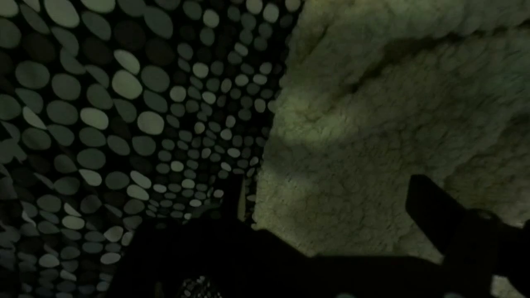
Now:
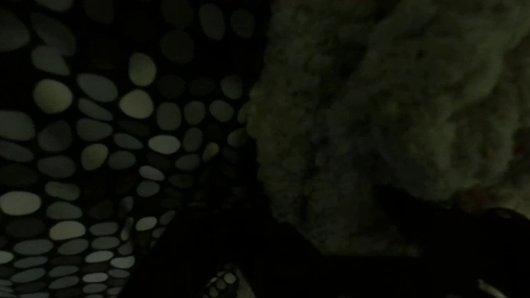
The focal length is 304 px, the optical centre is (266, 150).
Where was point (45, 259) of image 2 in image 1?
[175, 196]
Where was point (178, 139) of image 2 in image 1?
[241, 151]
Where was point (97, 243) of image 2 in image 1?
[197, 195]
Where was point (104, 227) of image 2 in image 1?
[201, 187]
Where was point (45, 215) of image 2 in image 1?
[182, 174]
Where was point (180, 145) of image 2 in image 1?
[241, 154]
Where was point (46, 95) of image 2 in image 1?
[198, 126]
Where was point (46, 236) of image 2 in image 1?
[179, 184]
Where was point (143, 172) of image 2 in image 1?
[223, 164]
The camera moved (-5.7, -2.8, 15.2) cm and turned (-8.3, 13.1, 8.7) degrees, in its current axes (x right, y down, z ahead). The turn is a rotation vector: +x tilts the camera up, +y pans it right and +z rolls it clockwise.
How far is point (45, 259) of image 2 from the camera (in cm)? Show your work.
In image 1: (175, 196)
Lens distortion: small
With the camera's turn undone = (175, 196) rotated by (8.3, -13.1, -8.7) degrees = (100, 174)
Parallax in y = 174 − 259 = -85 px
Pixels from centre = 174 − 150 = 24 px
Depth = (focal length × move down − pixels from centre × move ahead) / parallax = (304 × (-2.8) − 24 × 15.2) / (-85) = (-851.2 − 364.8) / (-85) = -1216 / (-85) = 14.3 cm
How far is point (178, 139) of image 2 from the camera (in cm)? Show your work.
In image 1: (241, 151)
Lens distortion: small
With the camera's turn undone = (241, 151) rotated by (8.3, -13.1, -8.7) degrees = (165, 115)
Parallax in y = 115 − 139 = -24 px
Pixels from centre = 115 − 150 = -35 px
Depth = (focal length × move down − pixels from centre × move ahead) / parallax = (304 × (-2.8) − (-35) × 15.2) / (-24) = (-851.2 − (-532)) / (-24) = -319.2 / (-24) = 13.3 cm
